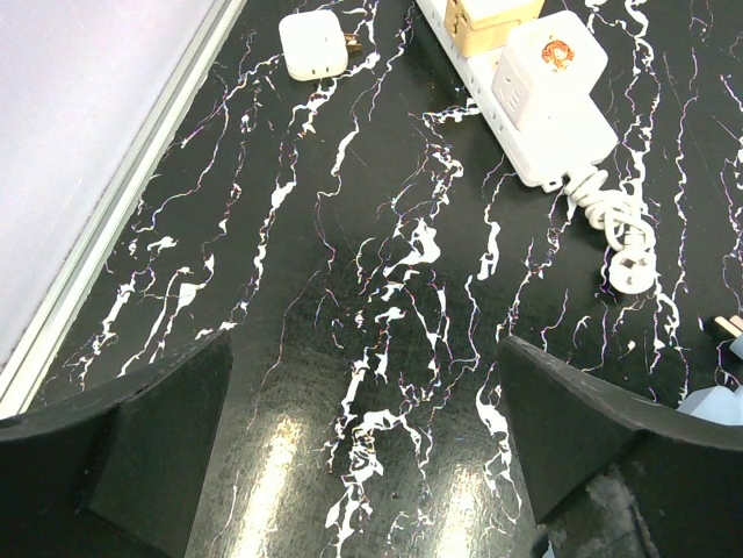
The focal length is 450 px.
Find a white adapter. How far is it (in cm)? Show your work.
Location: (314, 40)
Endpoints: (283, 50), (345, 39)
Size in pixels = √((345 - 283)² + (50 - 39)²) = 63 px
Physical size ≈ 5.7 cm
Depth = focal length · physical size / size in pixels = 450 · 5.7 / 63 = 40.7 cm
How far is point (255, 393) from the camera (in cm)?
32.4
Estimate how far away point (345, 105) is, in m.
0.407
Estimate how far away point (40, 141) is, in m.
0.341
